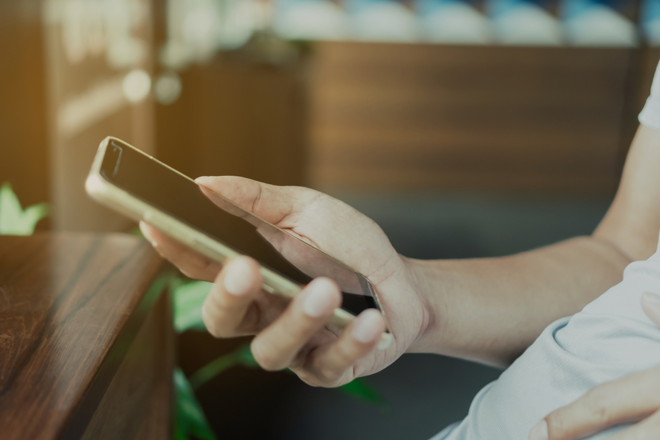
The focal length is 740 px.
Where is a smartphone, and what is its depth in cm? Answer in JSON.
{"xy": [220, 226], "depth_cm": 29.4}
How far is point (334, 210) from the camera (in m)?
0.34
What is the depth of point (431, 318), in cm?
33.6
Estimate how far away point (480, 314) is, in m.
0.34
